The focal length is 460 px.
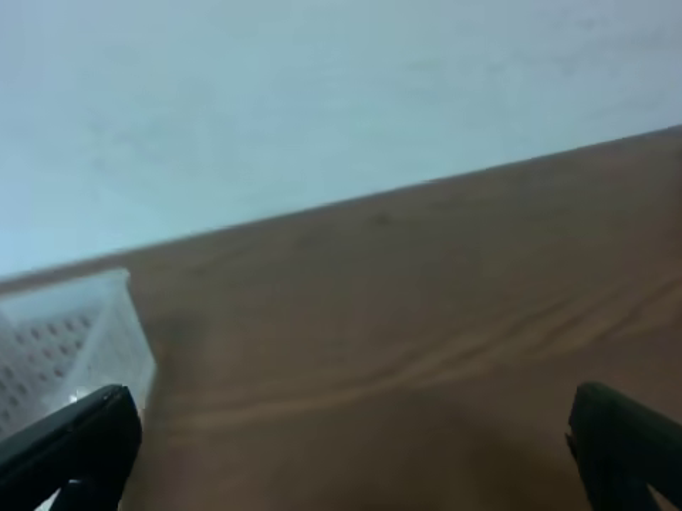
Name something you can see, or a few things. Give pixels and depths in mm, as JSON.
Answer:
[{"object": "pale wall", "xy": [293, 98], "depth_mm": 556}]

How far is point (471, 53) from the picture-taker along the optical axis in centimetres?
56.1

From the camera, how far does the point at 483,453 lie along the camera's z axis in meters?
0.271

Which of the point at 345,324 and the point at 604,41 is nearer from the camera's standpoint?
the point at 345,324

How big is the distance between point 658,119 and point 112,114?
2.370 ft

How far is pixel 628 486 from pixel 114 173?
60.9 centimetres

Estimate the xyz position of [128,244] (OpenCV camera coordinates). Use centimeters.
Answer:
(-28.5, -1.4, 62.1)

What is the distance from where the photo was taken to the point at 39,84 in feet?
1.679

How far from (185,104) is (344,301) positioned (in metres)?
0.311

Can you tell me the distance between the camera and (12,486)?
0.065 metres

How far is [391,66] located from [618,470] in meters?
0.544

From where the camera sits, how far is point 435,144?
0.610 meters

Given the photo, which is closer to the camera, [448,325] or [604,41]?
[448,325]

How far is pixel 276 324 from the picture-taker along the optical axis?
42.0 cm

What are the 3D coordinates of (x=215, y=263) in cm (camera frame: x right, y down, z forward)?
(-14.8, 0.9, 54.5)

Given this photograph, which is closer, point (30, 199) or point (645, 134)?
point (30, 199)

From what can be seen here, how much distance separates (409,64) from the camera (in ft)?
1.830

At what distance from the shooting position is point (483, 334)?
0.356 metres
